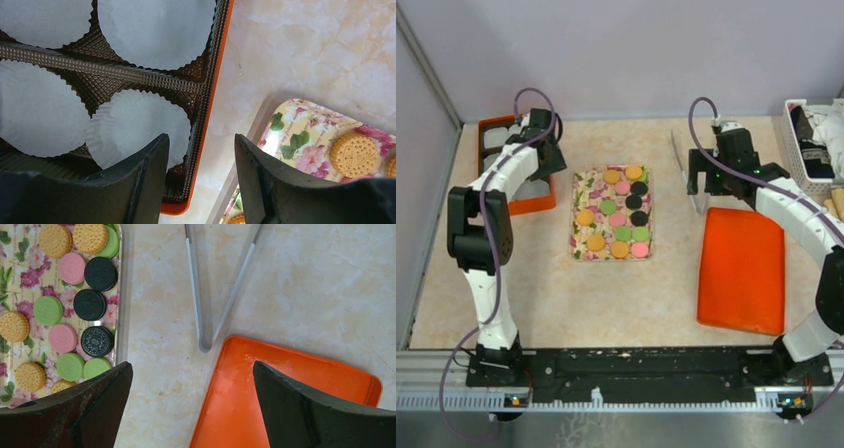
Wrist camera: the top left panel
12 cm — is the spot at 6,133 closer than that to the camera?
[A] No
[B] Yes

[A] No

